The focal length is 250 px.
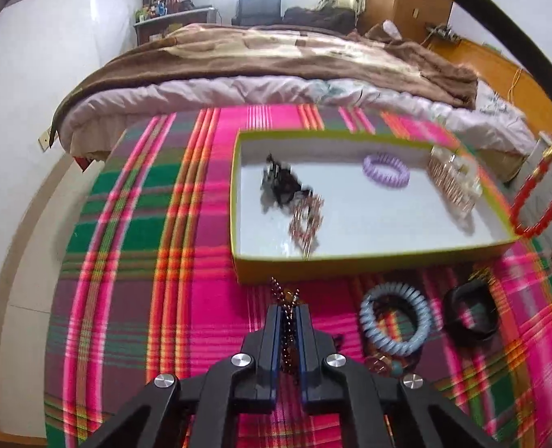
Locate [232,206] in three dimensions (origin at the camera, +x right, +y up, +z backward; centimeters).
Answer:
(-3.0, 1.2, -17.0)

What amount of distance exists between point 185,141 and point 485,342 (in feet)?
1.23

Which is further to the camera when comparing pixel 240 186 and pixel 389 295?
pixel 240 186

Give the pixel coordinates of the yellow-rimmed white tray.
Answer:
[374, 261]

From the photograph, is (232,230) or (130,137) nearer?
(232,230)

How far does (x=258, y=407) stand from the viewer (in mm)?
62

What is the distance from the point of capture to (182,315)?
149 mm

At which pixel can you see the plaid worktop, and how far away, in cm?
(139, 246), 18.2 cm

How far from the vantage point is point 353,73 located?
69.1 centimetres

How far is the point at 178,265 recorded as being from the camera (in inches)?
6.81

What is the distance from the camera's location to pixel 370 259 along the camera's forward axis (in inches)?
5.87

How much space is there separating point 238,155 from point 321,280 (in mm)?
136

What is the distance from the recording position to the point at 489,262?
185 mm

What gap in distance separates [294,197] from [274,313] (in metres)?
0.12

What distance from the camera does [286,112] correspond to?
0.33 metres

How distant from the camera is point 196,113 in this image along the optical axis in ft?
1.08

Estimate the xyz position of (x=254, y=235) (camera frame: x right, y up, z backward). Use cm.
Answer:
(-1.6, -0.9, -19.2)

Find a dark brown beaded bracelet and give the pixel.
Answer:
(283, 293)

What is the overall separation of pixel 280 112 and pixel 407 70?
3.622ft

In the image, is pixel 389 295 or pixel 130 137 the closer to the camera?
pixel 389 295
